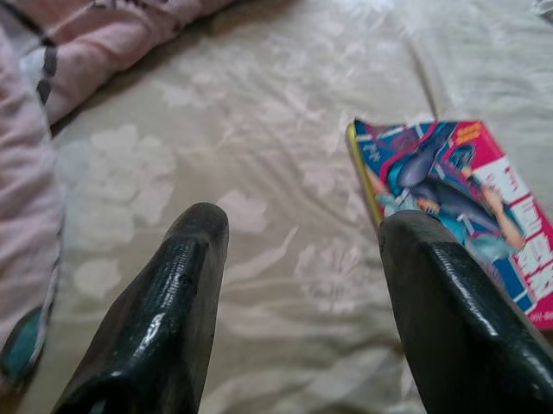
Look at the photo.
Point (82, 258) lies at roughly 23.6 cm from the camera.
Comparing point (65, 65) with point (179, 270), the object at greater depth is point (65, 65).
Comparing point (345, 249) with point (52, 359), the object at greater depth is point (345, 249).
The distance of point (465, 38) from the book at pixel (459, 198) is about 33.6 cm.
